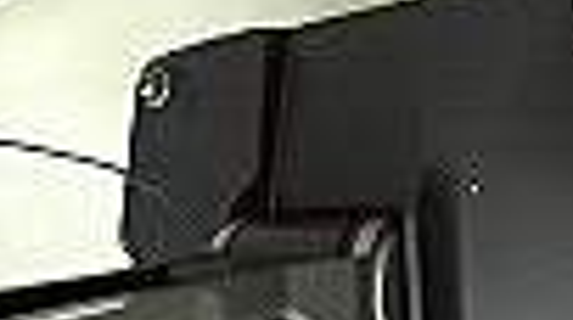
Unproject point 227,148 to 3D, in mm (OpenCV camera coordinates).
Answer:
(-69, -14, 615)

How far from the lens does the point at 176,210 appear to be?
0.62 meters

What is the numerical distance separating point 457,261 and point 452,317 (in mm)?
47

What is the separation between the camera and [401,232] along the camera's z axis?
419mm

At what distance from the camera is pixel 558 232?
403 millimetres

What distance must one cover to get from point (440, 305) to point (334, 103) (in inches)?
10.13

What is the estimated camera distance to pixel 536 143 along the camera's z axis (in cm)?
41.9

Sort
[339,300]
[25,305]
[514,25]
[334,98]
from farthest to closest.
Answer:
1. [334,98]
2. [514,25]
3. [339,300]
4. [25,305]

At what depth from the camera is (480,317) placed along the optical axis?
1.371 feet

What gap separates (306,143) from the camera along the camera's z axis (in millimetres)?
594

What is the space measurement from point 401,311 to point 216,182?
0.944 feet

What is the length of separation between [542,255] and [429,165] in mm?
119

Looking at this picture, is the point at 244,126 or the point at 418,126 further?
the point at 244,126

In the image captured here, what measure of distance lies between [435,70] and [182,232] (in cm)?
35.8

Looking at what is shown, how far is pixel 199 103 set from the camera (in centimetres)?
65.6

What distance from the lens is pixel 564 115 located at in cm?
41.2

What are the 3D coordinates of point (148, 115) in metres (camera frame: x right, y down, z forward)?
(-0.185, -0.061, 0.704)

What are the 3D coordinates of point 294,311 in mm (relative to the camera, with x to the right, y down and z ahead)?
(6, 101, 341)

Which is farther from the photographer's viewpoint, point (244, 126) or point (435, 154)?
point (244, 126)

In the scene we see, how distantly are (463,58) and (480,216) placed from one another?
0.476 feet

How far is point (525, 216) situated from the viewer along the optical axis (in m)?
0.41

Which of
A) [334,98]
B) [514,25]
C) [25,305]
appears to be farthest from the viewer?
[334,98]

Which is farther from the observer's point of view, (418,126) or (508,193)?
(418,126)
